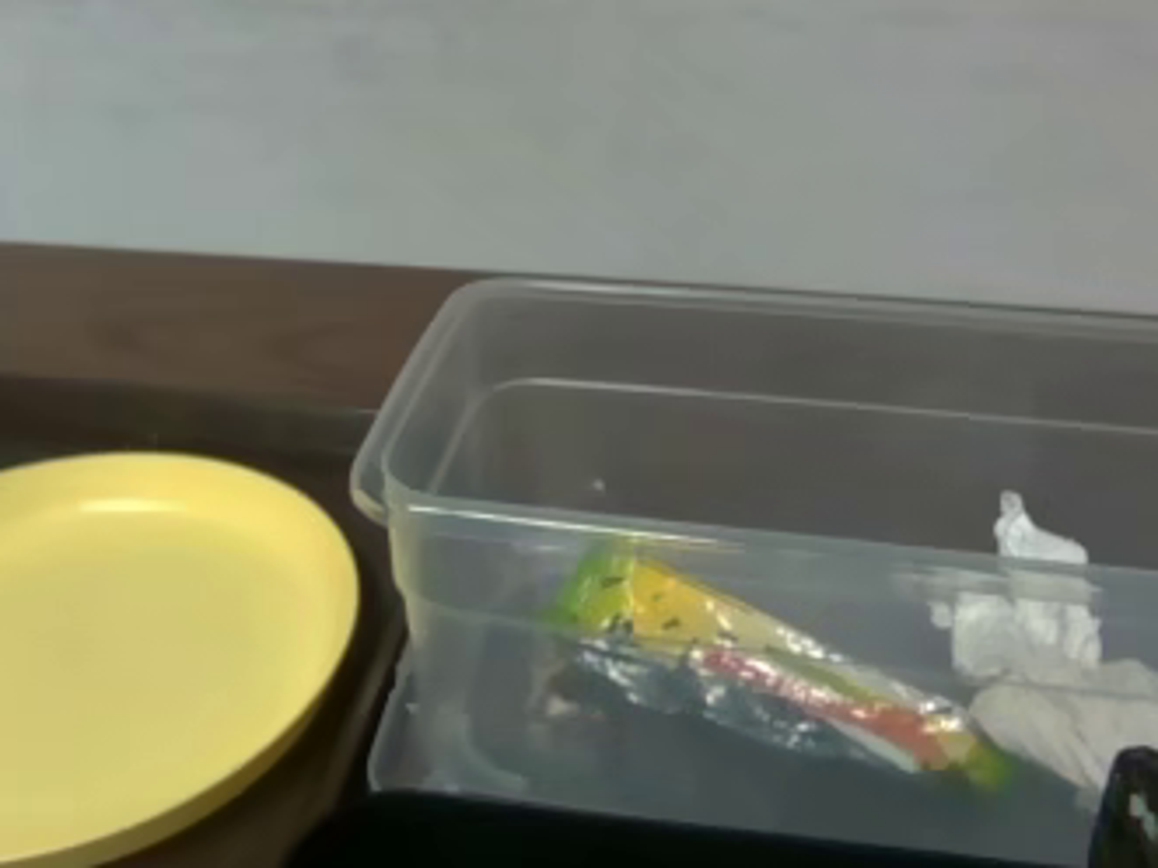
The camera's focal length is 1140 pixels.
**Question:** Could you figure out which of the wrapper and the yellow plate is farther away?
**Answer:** yellow plate

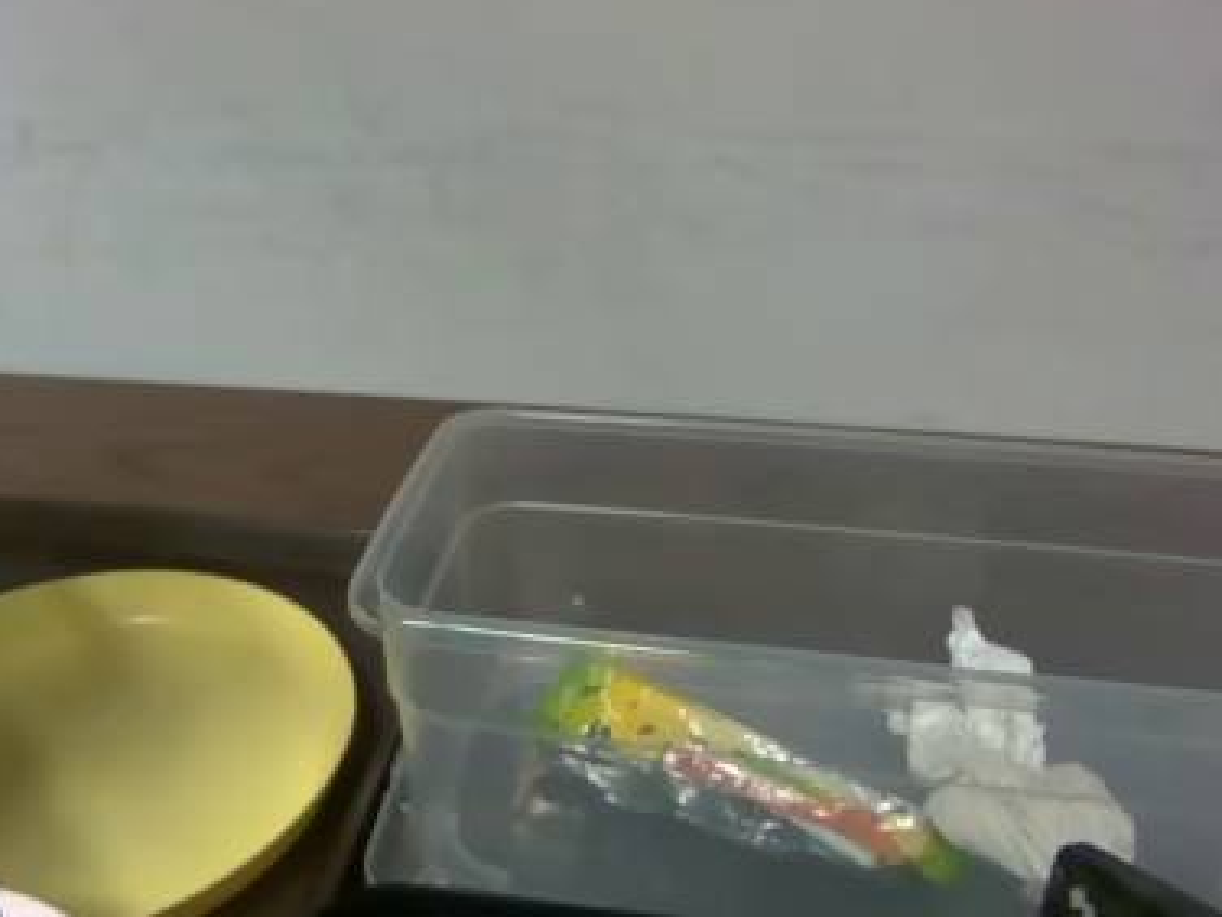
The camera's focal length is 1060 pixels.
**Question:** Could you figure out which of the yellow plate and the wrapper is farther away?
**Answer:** yellow plate

